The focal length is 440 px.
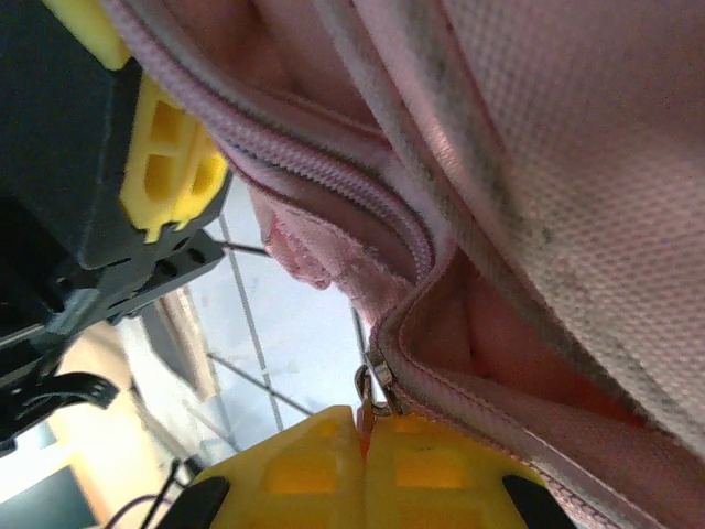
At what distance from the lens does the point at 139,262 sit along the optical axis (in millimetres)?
94

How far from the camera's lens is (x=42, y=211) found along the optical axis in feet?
0.25

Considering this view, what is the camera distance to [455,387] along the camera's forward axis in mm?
90

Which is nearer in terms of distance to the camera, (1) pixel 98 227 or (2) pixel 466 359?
(1) pixel 98 227

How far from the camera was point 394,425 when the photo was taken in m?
0.08

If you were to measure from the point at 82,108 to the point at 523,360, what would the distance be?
102 mm

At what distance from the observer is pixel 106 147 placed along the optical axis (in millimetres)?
70

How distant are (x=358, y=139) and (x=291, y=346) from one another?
163 mm

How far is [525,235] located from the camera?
0.09m

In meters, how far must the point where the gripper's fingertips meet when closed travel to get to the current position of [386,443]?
0.02

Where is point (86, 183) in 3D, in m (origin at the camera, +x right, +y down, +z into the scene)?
(-0.044, -0.014, 0.072)

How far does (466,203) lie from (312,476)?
6.1cm

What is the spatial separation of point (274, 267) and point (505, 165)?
15.4 centimetres

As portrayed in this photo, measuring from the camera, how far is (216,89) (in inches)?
3.16

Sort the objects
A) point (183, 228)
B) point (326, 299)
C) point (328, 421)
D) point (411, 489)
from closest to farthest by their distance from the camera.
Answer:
point (411, 489) → point (328, 421) → point (183, 228) → point (326, 299)

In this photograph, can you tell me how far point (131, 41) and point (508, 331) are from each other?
94 millimetres

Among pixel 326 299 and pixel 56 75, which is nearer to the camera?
pixel 56 75

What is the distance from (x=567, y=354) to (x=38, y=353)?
4.81 inches

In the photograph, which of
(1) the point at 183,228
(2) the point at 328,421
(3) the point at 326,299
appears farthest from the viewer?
(3) the point at 326,299

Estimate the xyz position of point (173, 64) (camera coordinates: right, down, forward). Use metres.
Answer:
(-0.029, -0.033, 0.070)

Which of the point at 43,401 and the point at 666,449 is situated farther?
the point at 43,401

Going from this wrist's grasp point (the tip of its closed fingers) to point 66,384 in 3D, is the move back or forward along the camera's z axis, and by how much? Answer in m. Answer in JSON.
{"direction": "forward", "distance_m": 0.031}

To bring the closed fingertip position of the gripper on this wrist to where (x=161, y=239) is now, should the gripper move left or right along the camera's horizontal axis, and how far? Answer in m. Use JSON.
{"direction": "left", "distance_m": 0.045}

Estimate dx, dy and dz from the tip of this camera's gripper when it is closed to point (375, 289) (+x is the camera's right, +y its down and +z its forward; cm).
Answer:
(0.4, -2.9, 2.0)

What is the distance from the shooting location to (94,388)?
12.9 centimetres

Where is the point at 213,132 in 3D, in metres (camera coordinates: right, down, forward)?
(-0.028, -0.028, 0.088)

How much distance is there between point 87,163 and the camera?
0.232ft
